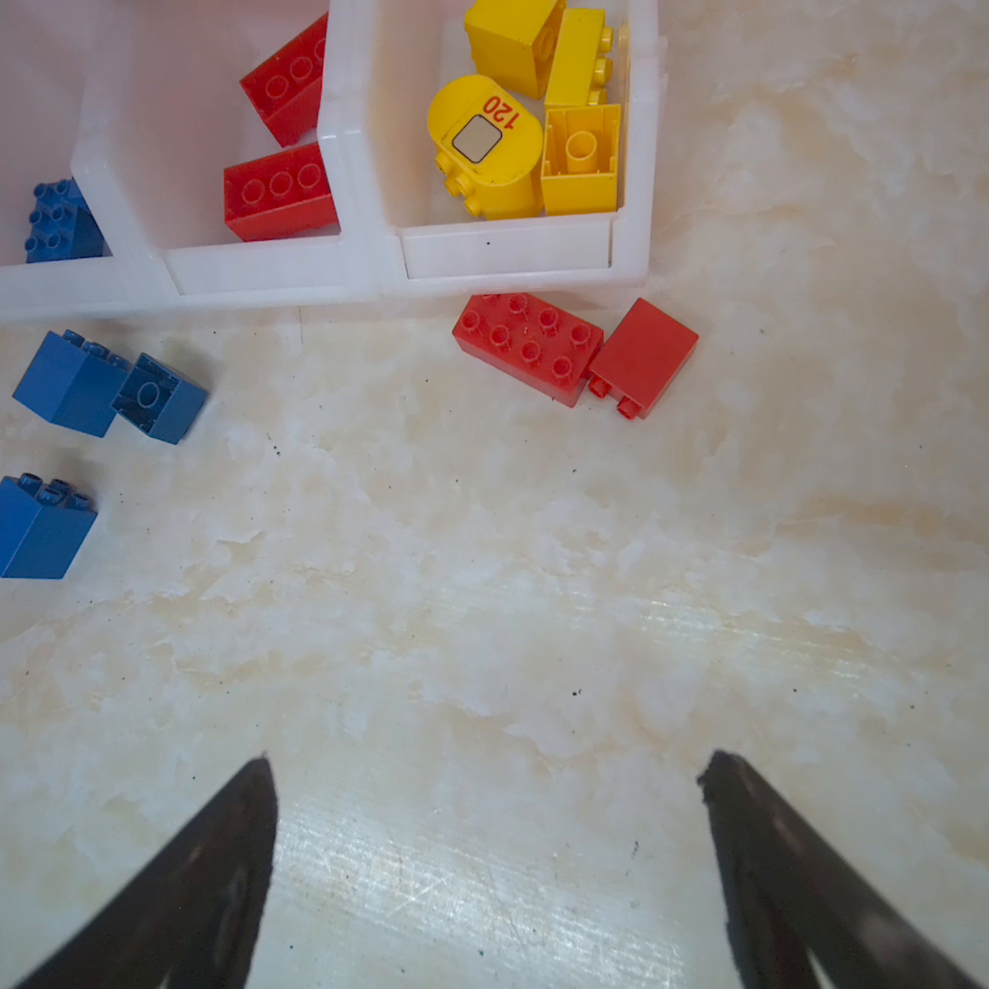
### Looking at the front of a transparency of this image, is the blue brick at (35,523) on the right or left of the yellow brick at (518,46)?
Left

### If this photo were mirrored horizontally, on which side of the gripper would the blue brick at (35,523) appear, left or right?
Right

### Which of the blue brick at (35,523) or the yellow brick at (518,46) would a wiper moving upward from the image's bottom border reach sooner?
The blue brick

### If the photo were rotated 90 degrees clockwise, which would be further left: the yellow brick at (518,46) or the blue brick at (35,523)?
The blue brick

